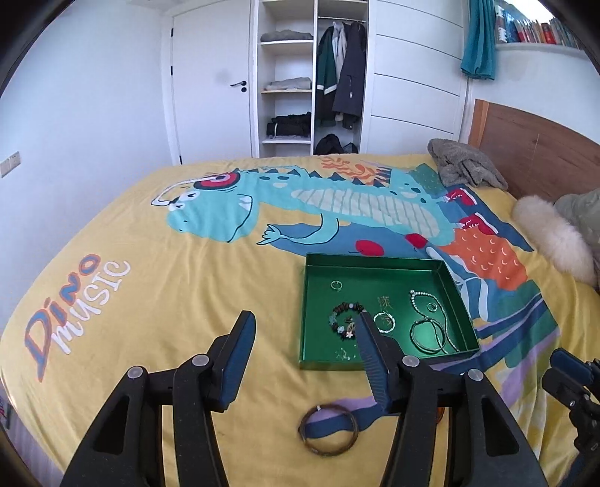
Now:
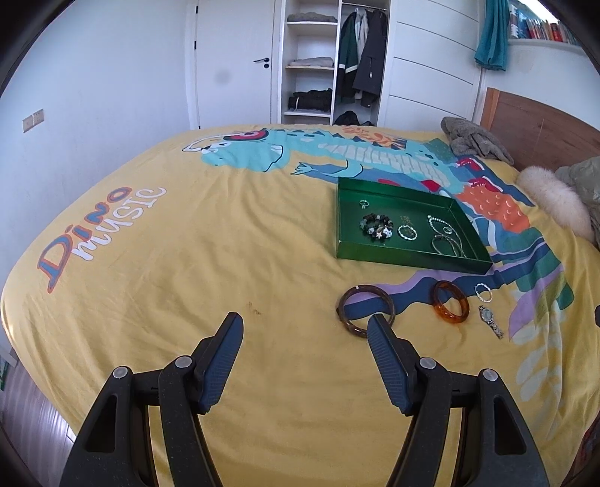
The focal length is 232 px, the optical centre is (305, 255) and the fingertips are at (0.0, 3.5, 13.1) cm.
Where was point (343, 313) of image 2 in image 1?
[304, 434]
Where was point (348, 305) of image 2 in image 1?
[310, 424]
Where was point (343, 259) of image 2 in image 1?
[308, 370]
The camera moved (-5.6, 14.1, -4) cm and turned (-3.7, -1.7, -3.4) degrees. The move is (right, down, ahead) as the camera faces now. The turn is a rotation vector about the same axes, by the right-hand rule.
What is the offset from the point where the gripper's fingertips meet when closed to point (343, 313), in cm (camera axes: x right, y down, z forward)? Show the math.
In image 1: (304, 434)
Lens distortion: too large to triangulate
Depth by eye ≈ 28.2 cm
Right of the camera ≈ 4.8 cm
Down from the camera ≈ 7.4 cm
From the fingertips = (right, down, depth) − fingertips = (4.8, 7.4, 28.2) − (0.0, 3.5, 13.1) = (4.8, 3.9, 15.1) cm
If I closed now, would that point be between the fingertips? no
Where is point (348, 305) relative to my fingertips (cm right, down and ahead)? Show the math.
In image 1: (310, 424)
Lens distortion: too large to triangulate
Depth by eye ≈ 29.6 cm
Right of the camera ≈ 5.8 cm
Down from the camera ≈ 6.7 cm
From the fingertips = (right, down, depth) − fingertips = (5.8, 6.7, 29.6) − (0.0, 3.5, 13.1) = (5.8, 3.2, 16.5) cm
If I closed now, would that point be between the fingertips? no
